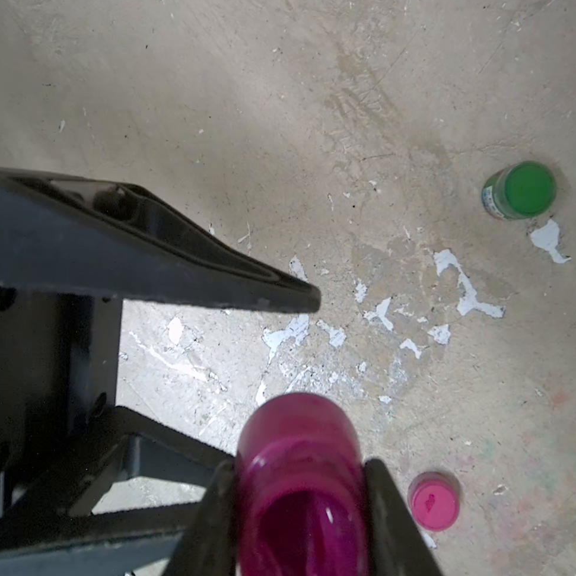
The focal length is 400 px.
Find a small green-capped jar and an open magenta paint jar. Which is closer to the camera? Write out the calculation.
Small green-capped jar: pixel (521, 191), depth ≈ 24.9 cm
Open magenta paint jar: pixel (298, 445), depth ≈ 8.3 cm
Compare the depths: 8.3 < 24.9
Closer to the camera: open magenta paint jar
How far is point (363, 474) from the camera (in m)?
0.088
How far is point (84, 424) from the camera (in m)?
0.137
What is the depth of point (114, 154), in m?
0.296
